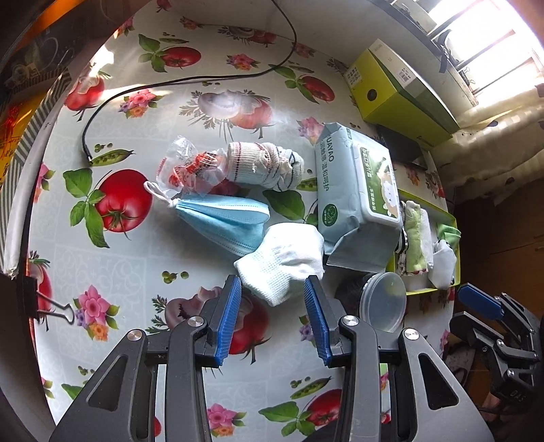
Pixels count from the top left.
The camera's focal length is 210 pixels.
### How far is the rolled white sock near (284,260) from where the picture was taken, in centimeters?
That's 17.6 cm.

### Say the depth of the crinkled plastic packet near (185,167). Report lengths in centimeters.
Depth: 17.8 cm.

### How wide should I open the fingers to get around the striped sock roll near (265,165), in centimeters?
My estimate is 4.5 cm.

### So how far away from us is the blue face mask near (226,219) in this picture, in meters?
Close to 0.183 m.

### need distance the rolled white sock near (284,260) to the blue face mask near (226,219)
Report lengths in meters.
I'd say 0.062 m.

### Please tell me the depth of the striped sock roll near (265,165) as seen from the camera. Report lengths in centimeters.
It's about 18.9 cm away.

